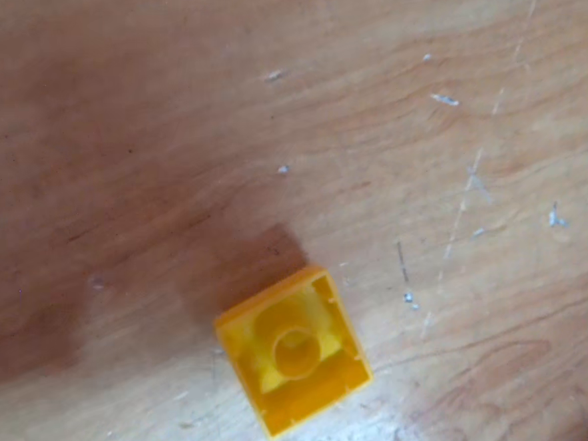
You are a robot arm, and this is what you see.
The z-distance from the camera to the small yellow lego brick seen at (287, 337) is 118 millimetres.
The small yellow lego brick seen at (287, 337) measures 32 millimetres across.
